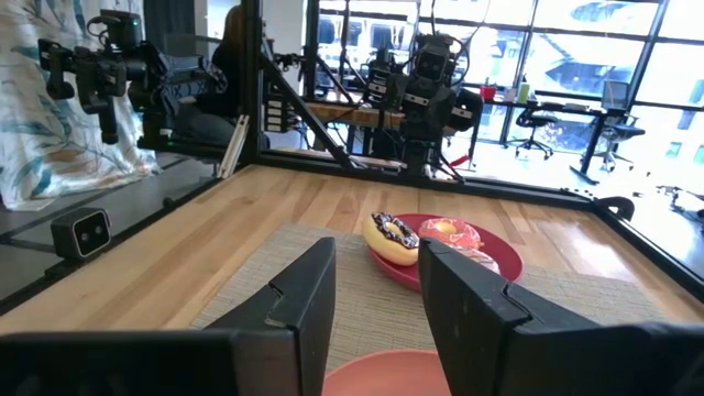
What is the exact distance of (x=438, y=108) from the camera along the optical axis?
0.55 metres

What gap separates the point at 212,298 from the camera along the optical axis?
363 millimetres

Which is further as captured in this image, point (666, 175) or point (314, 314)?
point (666, 175)

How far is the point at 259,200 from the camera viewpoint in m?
0.61

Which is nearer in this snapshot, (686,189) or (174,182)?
(174,182)

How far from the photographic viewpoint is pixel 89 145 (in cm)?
251.1

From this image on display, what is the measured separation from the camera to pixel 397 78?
1.842 ft

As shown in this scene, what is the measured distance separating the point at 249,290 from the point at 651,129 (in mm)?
4458

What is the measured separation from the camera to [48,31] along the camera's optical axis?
84.80 inches

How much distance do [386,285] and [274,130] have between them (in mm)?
510

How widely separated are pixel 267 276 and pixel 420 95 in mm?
364

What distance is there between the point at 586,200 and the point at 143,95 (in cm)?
95.1

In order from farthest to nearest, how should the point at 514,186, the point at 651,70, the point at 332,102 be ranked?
1. the point at 651,70
2. the point at 332,102
3. the point at 514,186

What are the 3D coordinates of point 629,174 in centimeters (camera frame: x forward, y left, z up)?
(353.4, -279.3, 23.8)

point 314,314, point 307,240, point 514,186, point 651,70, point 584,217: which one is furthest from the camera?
point 651,70

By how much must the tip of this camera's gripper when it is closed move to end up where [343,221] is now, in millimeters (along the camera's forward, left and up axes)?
(456, 21, -18)

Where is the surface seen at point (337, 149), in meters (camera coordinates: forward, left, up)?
(0.766, 0.028, 0.105)

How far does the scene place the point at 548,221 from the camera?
64.3cm

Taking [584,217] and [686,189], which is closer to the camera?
[584,217]

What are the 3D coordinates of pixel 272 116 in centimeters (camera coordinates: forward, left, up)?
(79.1, 17.3, 18.2)

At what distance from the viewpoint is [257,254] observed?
0.45 meters

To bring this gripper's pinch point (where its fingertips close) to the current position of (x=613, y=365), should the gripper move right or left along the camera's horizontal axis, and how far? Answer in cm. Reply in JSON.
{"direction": "right", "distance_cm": 1.8}

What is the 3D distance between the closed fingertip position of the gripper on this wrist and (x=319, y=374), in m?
0.04

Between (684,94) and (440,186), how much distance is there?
13.476 ft

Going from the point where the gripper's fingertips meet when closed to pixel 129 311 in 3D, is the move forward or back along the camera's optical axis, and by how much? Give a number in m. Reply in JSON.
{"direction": "forward", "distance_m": 0.225}

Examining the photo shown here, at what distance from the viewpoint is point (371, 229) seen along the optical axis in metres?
0.46

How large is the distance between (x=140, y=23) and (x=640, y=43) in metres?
4.28
